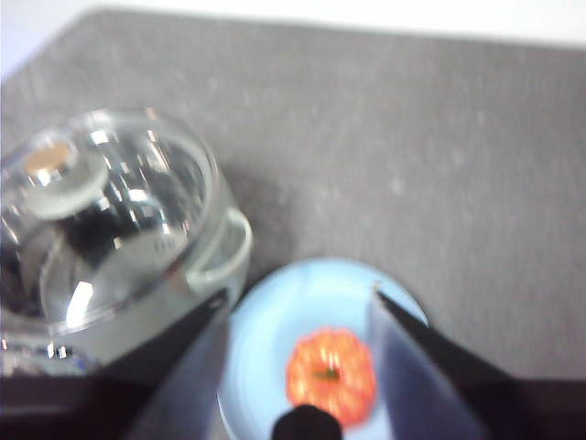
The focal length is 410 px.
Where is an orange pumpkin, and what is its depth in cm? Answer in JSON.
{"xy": [330, 373], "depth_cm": 33.0}
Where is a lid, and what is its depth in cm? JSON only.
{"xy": [84, 261], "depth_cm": 44.9}
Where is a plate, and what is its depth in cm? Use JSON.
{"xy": [309, 295], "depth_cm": 43.2}
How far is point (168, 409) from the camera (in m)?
0.080
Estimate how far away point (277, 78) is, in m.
0.683
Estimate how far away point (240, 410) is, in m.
0.370
